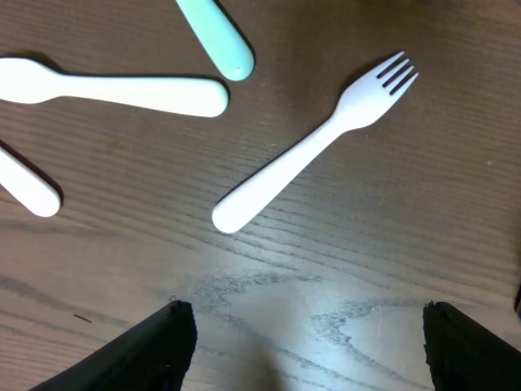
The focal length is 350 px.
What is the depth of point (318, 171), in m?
0.23
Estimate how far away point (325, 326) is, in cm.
25.3
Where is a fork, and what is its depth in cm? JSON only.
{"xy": [376, 91], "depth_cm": 20.8}
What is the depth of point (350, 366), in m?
0.26
